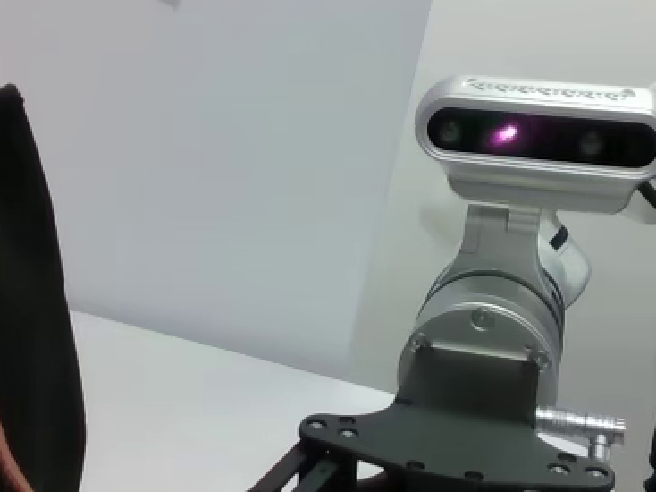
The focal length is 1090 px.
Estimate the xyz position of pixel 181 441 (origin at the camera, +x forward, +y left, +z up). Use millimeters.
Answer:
(642, 87, -116)

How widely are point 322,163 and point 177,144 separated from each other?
11.4 cm

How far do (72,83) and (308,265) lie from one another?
0.764 ft

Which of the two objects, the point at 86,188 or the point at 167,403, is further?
the point at 86,188

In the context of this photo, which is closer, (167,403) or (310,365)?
(167,403)

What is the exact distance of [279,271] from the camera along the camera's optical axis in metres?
0.855

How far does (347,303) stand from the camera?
33.73 inches

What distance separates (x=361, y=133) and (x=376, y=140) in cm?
1.2

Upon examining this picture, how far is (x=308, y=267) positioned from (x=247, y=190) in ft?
0.252

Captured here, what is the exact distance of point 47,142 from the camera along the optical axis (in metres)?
0.853

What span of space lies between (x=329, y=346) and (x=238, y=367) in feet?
0.276

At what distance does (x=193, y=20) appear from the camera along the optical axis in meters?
0.827

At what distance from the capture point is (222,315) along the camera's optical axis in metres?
0.864

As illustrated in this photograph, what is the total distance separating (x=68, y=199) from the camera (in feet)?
2.818

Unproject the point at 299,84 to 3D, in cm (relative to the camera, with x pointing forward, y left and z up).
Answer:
(82.9, 2.2, 12.3)

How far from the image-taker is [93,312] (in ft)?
2.863

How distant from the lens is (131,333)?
836mm

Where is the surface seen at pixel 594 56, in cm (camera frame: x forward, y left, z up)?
(160.2, -38.3, 27.3)

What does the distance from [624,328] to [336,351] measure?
934mm

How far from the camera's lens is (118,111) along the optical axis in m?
0.844
